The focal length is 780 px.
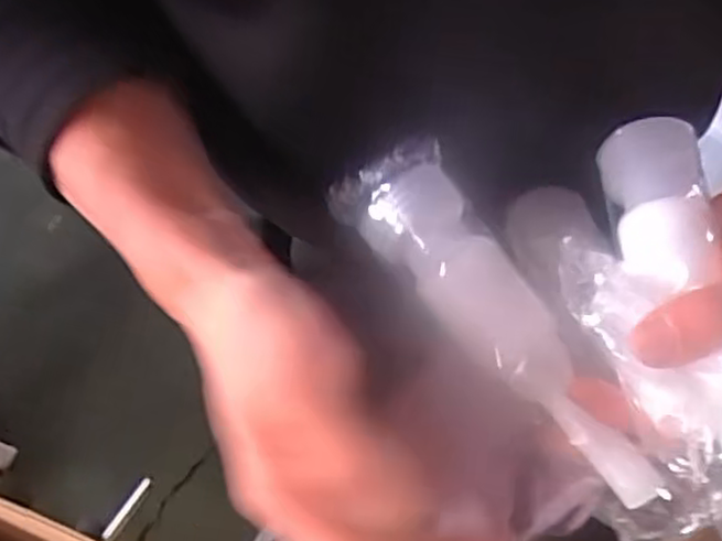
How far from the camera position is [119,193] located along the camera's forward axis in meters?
0.323

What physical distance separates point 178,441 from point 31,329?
36.2 centimetres

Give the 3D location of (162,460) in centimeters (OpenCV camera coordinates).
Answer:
(-40.2, 38.7, 163.0)

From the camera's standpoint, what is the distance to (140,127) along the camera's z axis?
339 millimetres

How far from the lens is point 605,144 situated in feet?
1.154

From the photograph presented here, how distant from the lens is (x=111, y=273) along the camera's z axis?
5.537 feet

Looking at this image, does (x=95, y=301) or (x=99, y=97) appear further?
(x=95, y=301)

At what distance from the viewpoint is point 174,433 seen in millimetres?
1658

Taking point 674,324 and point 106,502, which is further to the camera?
point 106,502

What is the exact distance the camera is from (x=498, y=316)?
0.313 meters

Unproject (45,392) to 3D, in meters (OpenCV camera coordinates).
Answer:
(-0.600, 0.235, 1.555)

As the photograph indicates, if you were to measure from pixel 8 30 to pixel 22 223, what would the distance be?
1325 millimetres

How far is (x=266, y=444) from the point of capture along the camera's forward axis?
0.849 feet

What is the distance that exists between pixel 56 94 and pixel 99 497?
1362 mm

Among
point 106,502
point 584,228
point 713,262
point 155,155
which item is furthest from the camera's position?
point 106,502

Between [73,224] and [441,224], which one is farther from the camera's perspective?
[73,224]

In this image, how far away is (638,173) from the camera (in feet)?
1.128

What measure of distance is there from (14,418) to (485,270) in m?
1.391

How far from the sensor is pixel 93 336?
5.390 feet

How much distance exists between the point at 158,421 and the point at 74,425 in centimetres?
16.0

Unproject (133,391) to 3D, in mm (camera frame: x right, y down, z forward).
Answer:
(-464, 250, 1650)

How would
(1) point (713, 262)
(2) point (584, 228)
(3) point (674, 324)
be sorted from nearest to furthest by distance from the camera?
1. (3) point (674, 324)
2. (1) point (713, 262)
3. (2) point (584, 228)

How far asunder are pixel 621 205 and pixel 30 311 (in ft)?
4.693
